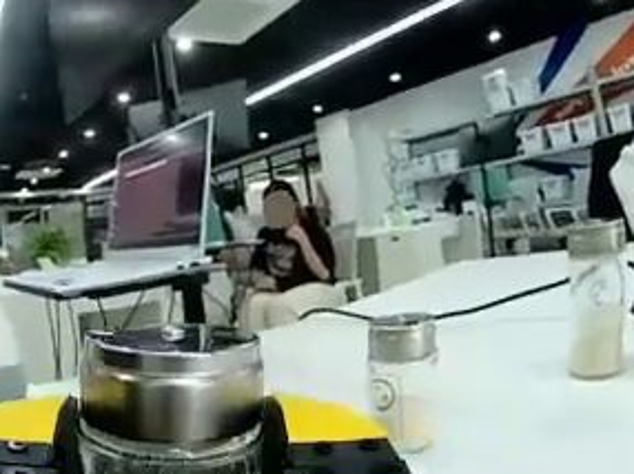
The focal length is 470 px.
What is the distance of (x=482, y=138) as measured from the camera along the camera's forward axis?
3.666 meters

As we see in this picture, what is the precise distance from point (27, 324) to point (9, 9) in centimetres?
262.9

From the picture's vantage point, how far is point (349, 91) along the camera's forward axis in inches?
229.59

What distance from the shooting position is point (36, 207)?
4762mm

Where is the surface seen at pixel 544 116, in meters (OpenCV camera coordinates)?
(2.626, -1.208, 4.686)

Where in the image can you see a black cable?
[502,300]

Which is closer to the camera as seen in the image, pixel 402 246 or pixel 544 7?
pixel 402 246

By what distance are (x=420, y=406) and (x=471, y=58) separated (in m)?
5.676

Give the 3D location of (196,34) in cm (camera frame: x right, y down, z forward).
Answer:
(-88.9, -159.4, 334.2)

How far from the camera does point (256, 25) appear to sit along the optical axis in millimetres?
3404

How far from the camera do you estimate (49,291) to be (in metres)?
0.540

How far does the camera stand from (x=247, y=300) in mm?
2119

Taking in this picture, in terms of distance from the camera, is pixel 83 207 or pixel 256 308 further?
pixel 83 207

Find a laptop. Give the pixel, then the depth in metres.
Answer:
(165, 189), 0.786 metres

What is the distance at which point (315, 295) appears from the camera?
2141mm

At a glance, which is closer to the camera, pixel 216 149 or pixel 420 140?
pixel 216 149

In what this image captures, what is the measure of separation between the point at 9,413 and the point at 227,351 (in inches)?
1.95

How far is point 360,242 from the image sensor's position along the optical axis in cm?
365.5

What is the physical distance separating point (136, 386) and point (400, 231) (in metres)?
3.530
